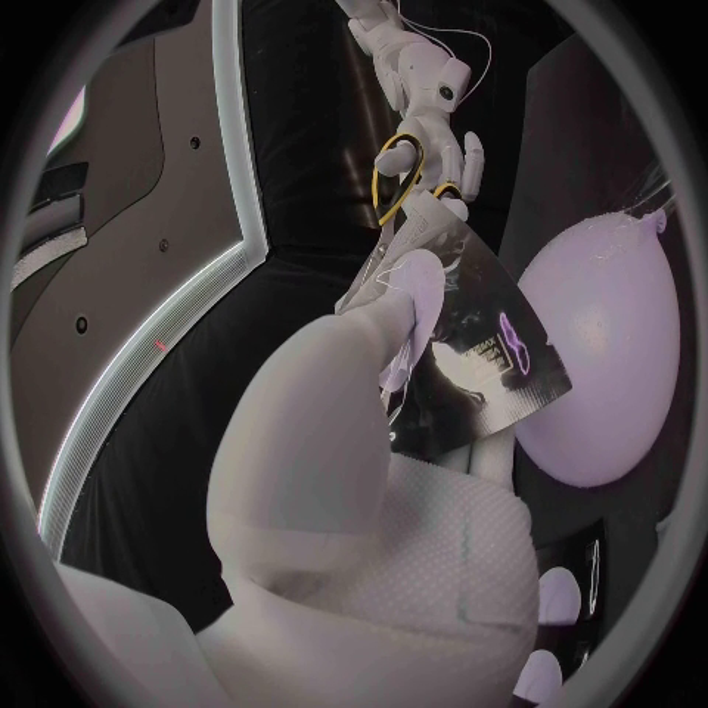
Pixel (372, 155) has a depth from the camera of eighty-nine centimetres.
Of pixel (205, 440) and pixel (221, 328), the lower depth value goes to pixel (205, 440).
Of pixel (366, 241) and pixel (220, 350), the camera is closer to pixel (220, 350).
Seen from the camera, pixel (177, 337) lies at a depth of one hundred two centimetres.
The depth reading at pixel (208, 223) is one hundred five centimetres.
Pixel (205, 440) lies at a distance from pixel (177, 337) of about seventy-seven centimetres.
